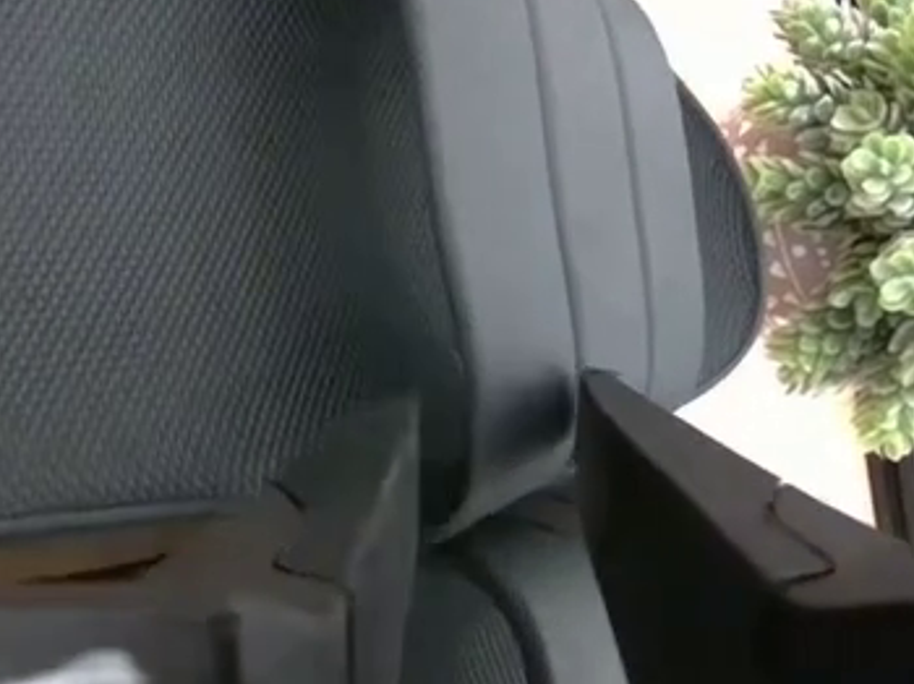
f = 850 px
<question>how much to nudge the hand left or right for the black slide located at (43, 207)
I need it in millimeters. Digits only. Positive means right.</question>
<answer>-56</answer>
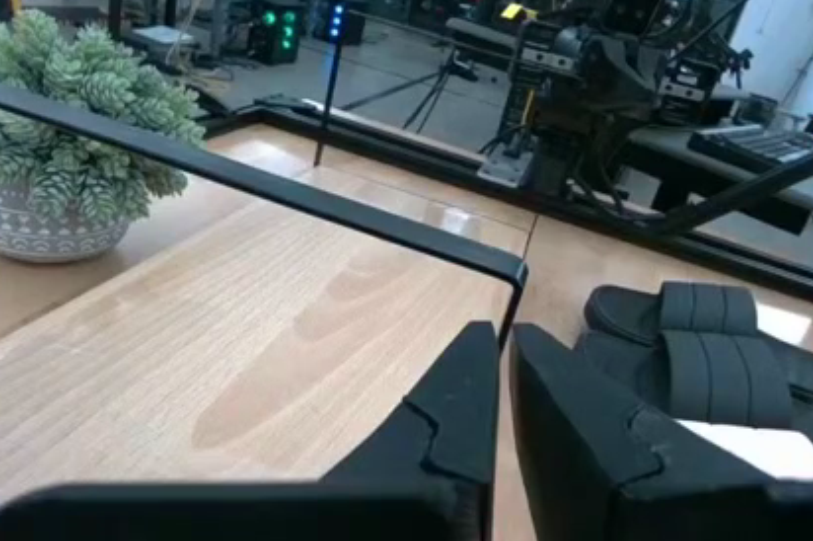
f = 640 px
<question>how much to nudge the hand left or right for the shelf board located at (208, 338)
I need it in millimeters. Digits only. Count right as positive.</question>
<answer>-127</answer>
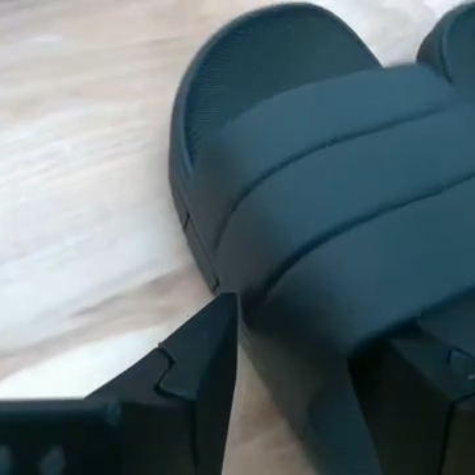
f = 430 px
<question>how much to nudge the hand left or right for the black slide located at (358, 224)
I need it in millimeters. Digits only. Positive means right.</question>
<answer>13</answer>
